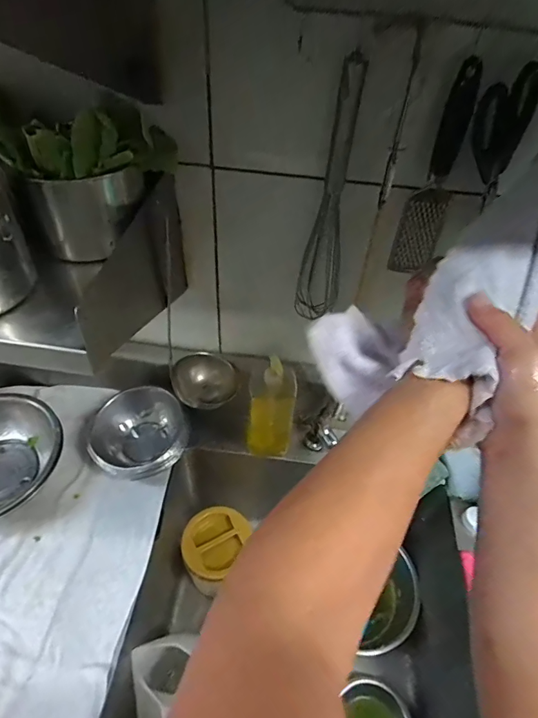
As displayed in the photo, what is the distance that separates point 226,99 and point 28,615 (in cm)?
75.0

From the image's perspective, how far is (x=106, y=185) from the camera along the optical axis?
0.469 meters

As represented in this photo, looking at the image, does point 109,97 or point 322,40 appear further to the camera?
point 322,40

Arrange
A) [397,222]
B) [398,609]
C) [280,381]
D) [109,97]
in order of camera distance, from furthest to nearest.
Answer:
[398,609] → [280,381] → [397,222] → [109,97]

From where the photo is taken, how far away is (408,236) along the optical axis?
0.566 meters

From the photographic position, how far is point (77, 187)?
44.9cm

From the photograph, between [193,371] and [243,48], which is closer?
[243,48]

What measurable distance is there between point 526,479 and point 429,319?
14.6cm

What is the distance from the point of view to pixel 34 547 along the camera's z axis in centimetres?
67.8

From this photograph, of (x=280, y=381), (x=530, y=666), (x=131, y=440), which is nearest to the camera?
(x=530, y=666)

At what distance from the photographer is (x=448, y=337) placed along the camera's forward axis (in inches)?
13.93

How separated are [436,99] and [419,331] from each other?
28.6cm

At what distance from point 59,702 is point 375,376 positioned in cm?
59.0

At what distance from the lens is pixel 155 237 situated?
21.20 inches

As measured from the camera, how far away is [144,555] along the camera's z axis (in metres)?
0.686

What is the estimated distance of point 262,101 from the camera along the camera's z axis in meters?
0.491

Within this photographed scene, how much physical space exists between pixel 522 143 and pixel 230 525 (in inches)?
31.06

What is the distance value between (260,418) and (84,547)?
354mm

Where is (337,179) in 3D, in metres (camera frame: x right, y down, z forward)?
(0.085, -0.222, 0.528)

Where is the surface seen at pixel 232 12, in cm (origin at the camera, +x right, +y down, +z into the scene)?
(-3.8, -35.7, 44.0)

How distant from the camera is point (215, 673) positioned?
0.683 ft

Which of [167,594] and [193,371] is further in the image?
[167,594]

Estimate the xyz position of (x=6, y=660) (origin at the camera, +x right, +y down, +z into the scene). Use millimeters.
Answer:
(-356, 408, 578)
